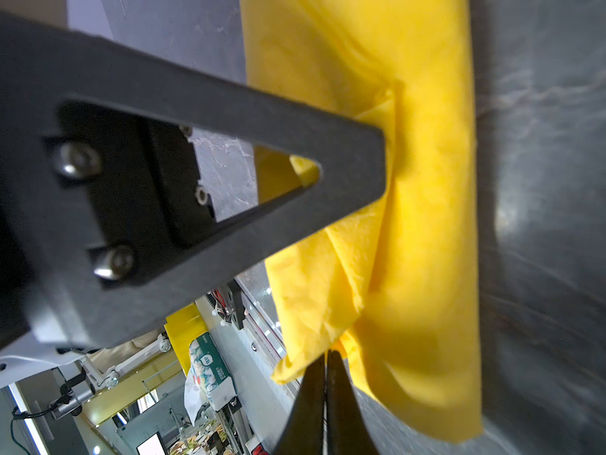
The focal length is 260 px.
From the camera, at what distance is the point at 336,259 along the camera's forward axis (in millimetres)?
72

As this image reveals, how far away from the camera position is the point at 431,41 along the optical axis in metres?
0.05

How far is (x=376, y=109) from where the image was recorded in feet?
0.19

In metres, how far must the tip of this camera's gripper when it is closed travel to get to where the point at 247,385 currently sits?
0.45

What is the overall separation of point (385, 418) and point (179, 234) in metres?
0.13

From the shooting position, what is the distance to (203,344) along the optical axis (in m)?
0.66

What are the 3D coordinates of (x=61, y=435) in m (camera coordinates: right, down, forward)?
(-0.600, 0.486, 0.707)

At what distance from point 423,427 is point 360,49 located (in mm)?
101

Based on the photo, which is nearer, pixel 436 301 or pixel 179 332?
pixel 436 301

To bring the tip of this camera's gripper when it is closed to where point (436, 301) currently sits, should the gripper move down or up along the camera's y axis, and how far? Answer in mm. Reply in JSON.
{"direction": "up", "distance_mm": 30}

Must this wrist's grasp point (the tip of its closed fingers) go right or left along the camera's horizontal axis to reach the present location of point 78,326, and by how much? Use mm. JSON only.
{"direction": "left", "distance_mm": 57}

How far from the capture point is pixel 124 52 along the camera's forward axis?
0.154 ft

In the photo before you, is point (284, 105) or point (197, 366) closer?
point (284, 105)

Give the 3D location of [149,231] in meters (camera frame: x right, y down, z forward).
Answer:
(-0.039, 0.001, 0.069)

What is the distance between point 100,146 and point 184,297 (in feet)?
0.12

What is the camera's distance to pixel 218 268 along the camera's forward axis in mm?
63

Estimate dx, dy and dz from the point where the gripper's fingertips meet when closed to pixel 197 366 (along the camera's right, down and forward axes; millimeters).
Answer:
(-250, 255, 532)

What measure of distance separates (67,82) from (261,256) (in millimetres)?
46

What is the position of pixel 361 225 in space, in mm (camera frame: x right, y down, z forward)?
(15, -1, 64)

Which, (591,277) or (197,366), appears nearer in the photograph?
(591,277)

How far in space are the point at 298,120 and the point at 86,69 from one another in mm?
37

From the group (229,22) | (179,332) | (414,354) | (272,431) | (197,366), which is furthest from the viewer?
(179,332)

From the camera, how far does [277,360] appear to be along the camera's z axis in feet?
0.84

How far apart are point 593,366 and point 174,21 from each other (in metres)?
0.26

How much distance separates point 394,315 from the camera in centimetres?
7.2

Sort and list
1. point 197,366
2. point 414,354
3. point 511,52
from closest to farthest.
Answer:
point 511,52 < point 414,354 < point 197,366

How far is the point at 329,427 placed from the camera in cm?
6.4
